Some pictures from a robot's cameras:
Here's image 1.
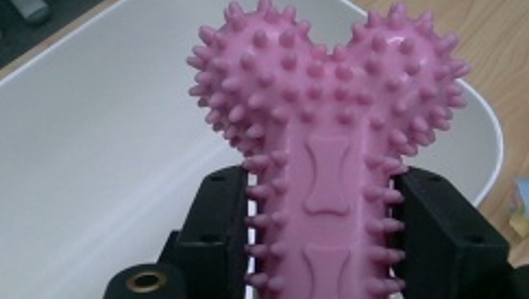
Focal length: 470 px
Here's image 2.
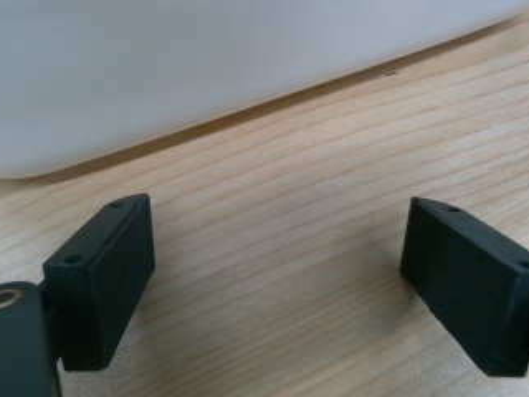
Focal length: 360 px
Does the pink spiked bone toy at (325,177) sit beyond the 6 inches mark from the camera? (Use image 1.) No
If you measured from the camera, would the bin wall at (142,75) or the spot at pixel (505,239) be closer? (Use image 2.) The spot at pixel (505,239)
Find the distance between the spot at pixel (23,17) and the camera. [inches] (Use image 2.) 3 inches
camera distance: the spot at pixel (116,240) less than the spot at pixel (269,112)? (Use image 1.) No
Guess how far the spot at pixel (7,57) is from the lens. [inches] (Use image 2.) 3 inches
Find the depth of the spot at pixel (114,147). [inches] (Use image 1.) 11 inches
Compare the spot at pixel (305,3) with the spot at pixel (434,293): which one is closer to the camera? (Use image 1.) The spot at pixel (434,293)
